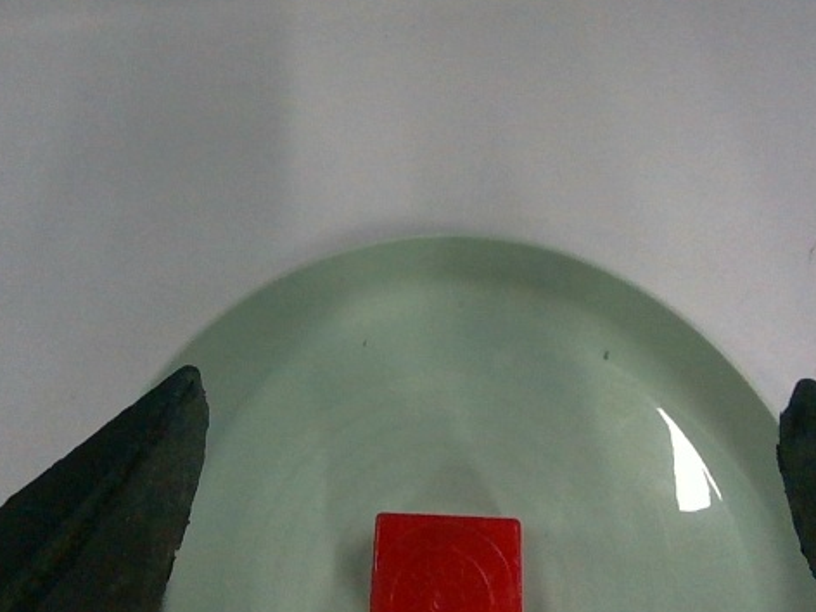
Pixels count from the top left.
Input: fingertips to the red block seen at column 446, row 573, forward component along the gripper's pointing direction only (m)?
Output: Approximately 0.018 meters.
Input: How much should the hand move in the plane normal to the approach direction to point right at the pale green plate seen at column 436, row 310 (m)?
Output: 0.008 meters left, 0.051 meters down.
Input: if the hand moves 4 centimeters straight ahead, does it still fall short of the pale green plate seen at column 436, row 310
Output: Yep.
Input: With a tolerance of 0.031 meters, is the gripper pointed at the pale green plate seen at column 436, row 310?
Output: Nope.
